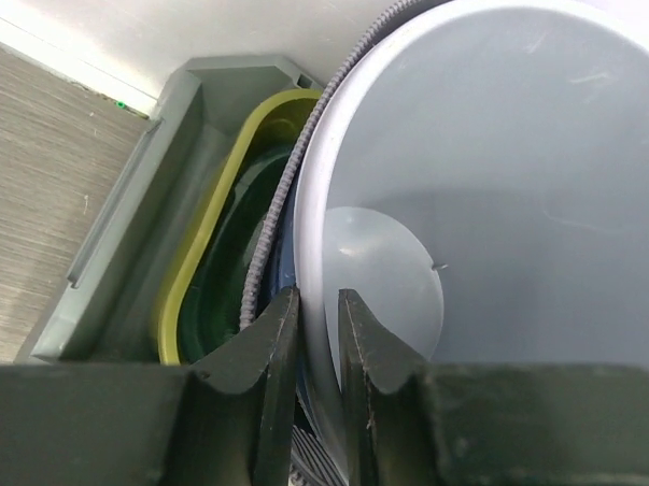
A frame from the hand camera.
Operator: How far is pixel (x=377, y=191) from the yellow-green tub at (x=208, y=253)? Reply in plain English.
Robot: The estimated distance from the yellow-green tub at (x=208, y=253) to pixel (x=377, y=191) is 13.8 centimetres.
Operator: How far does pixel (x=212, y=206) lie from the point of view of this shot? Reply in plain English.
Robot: Seen from the camera, pixel (x=212, y=206) lies at a depth of 30.2 centimetres.
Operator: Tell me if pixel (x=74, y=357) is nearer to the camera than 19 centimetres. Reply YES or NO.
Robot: NO
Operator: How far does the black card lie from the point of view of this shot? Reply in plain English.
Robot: I can't see the black card here.
